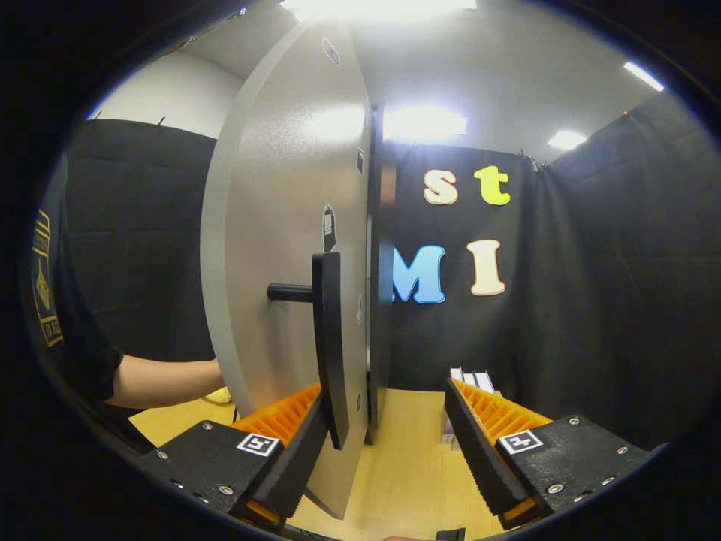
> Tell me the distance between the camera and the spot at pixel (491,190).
Around 88.9 cm
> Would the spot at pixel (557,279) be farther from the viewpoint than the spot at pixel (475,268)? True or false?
False
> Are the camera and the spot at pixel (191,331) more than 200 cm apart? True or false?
False
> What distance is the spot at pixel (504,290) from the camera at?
Around 80.9 cm
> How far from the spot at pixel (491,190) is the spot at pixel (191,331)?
Around 134.5 cm
